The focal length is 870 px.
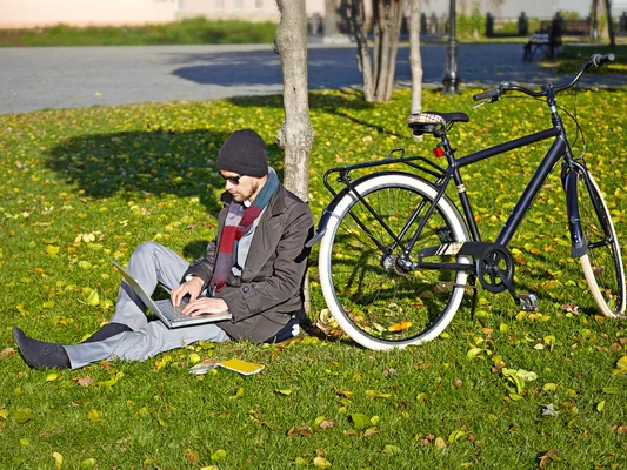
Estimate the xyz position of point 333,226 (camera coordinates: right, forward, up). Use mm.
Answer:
(104, 4550, 46)

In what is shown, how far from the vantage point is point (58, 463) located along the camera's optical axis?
148 inches

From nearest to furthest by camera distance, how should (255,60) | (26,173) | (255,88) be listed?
1. (26,173)
2. (255,88)
3. (255,60)

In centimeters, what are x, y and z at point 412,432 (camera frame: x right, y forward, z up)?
(45, 398, -90)

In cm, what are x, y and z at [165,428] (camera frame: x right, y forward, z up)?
(-69, 405, -90)

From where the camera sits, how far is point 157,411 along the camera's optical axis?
4.21m

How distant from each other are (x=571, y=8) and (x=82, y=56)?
139 feet

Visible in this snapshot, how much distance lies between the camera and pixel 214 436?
396 centimetres

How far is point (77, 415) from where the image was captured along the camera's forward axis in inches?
164

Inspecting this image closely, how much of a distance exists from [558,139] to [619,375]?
4.61ft

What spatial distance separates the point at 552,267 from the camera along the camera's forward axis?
6340 mm

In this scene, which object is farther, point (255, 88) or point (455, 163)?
point (255, 88)

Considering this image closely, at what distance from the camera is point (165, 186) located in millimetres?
9209

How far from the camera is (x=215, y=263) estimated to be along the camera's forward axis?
4837 mm

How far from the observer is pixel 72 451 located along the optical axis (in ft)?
12.6

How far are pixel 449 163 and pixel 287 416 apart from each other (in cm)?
165

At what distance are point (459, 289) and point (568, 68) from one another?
1858 centimetres

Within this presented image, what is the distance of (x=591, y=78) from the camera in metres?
18.7

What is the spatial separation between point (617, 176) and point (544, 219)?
195cm

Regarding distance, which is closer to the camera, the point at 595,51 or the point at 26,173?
the point at 26,173

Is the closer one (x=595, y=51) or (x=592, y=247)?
(x=592, y=247)

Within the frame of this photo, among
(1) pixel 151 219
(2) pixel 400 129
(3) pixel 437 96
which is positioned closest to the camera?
(1) pixel 151 219

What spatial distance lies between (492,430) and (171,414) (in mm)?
1511
